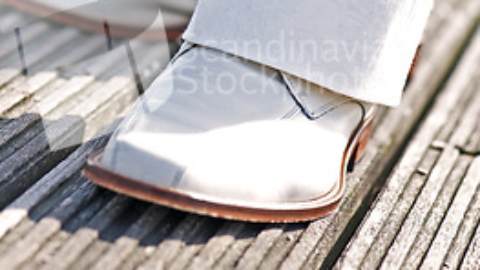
Depth of the white leather shoe located at 234,143 from the viewer? Tell me briefly.
Answer: About 78.2 centimeters.
Depth of the shoe sole located at 236,208 from the viewer? Tell me briefly.
Answer: About 76.6 centimeters.
Depth of pixel 451,132 from the viewer? Tell me briefly.
Answer: About 90.4 centimeters.
Depth of pixel 97,97 from the viewer? Tell me briefly.
Answer: About 89.2 centimeters.
Depth of pixel 4,13 from the viewer? Tell me briefly.
Answer: About 97.8 centimeters.
Depth of pixel 261,0 from the viewer? Tell me briefly.
Answer: About 79.8 centimeters.
